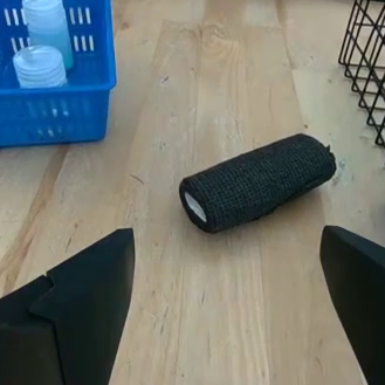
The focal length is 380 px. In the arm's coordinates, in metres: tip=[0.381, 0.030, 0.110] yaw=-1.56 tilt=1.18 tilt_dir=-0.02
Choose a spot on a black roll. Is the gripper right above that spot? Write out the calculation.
Black roll: pixel (258, 182)
Going straight down, the gripper lands at: (199, 378)
Offset right in the picture ≈ 0.036 m
Offset up in the picture ≈ 0.103 m
Picture right, in the arm's axes = (cos(yaw), sin(yaw)) = (cos(-1.56), sin(-1.56)) = (0.011, -1.000)
Picture up, in the arm's axes = (-sin(yaw), cos(yaw)) = (1.000, 0.011)
Move = offset right × picture right + offset up × picture up = 0.036 × (0.011, -1.000) + 0.103 × (1.000, 0.011) = (0.103, -0.035) m
Target = tip + move = (0.381, 0.030) + (0.103, -0.035) = (0.484, -0.005) m
Length of the move = √(0.103² + (-0.035)²) = 0.109 m
Lined up (within 0.02 m)? 0.109 ≥ 0.02, so no
